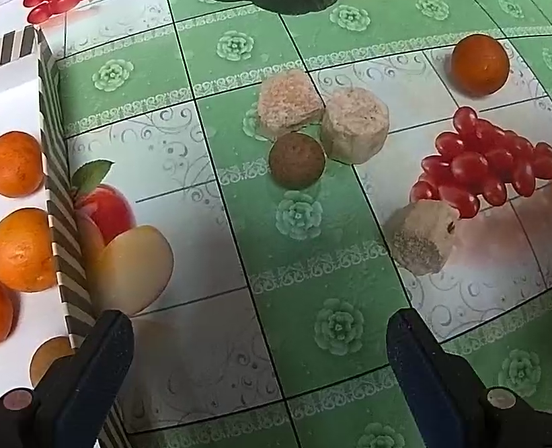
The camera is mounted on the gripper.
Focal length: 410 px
point (143, 358) distance from lens ... 0.150 metres
point (445, 142) depth value ... 0.183 metres
Euclidean distance point (143, 358) to point (475, 428) ... 0.123 metres
more remote of point (503, 392) and point (379, 295) ... Point (379, 295)
shallower of point (538, 397) and point (475, 428) ... Point (475, 428)
